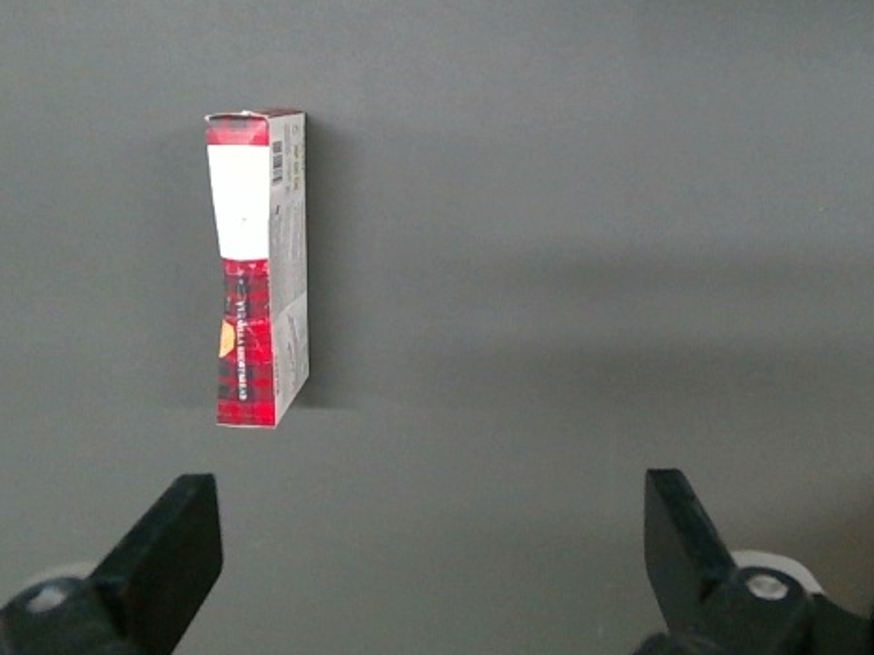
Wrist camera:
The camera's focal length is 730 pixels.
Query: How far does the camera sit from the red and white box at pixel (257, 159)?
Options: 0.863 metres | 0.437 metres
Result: 0.437 metres
